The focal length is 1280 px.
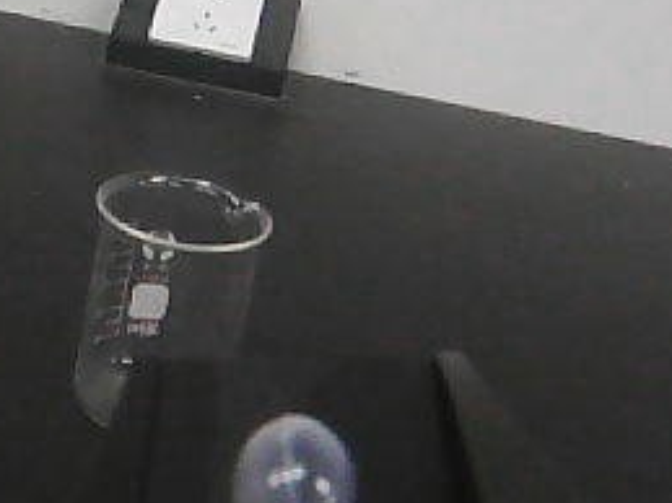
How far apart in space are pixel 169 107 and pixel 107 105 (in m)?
0.049

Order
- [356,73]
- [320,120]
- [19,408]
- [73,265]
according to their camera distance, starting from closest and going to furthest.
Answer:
1. [19,408]
2. [73,265]
3. [320,120]
4. [356,73]

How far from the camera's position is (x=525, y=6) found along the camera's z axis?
108.5cm

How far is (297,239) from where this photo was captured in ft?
2.570

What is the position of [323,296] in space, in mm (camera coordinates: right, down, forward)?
(-7, 25, 722)

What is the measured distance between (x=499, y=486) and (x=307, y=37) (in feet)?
3.372

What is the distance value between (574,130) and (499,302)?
0.395 metres

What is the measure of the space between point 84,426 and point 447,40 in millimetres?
635

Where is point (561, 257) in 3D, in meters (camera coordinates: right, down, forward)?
(0.148, 0.004, 0.848)

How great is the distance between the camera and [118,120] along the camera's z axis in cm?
90.8

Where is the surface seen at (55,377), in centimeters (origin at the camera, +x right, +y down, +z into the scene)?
(-12.7, 5.7, 58.6)

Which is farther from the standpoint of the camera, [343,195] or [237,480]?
[343,195]

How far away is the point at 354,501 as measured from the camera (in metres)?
0.095

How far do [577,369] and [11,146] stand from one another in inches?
15.01

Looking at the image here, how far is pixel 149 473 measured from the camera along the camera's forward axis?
0.320ft

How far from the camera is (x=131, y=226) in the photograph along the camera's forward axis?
0.576 m

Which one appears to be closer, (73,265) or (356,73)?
(73,265)

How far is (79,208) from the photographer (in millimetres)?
757

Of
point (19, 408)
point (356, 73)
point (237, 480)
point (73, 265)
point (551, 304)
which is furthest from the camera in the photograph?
point (356, 73)

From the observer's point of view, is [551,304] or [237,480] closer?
[237,480]

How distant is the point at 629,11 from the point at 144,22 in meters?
0.412

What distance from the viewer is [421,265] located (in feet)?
2.580

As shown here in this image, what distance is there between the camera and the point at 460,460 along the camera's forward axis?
0.099 metres
